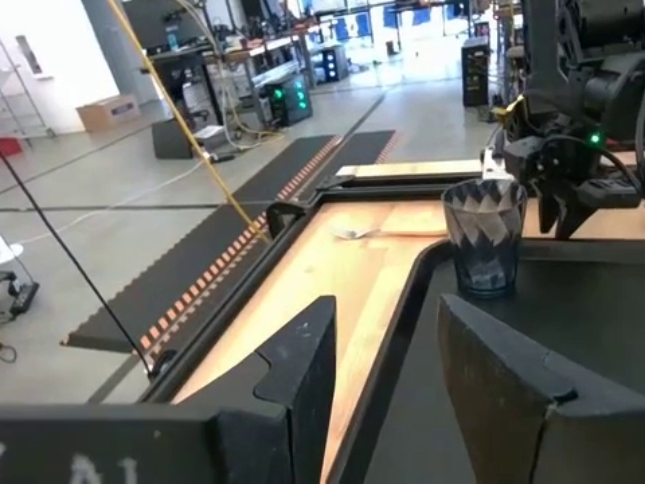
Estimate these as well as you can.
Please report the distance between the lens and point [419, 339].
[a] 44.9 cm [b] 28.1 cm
[a] 44.9 cm
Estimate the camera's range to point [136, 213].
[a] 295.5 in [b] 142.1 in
[b] 142.1 in
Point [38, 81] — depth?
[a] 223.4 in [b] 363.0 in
[a] 223.4 in
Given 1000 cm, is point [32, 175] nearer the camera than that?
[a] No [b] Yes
[b] Yes
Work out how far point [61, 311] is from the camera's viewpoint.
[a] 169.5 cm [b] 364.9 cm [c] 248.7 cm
[c] 248.7 cm
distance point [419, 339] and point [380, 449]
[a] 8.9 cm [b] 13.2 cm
[b] 13.2 cm
